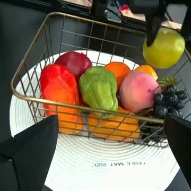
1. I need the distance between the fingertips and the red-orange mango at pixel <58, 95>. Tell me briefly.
The red-orange mango at pixel <58, 95> is 174mm away.
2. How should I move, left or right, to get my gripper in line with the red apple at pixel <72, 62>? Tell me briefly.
Left!
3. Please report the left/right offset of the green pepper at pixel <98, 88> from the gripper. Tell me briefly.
It comes to 13mm to the left.
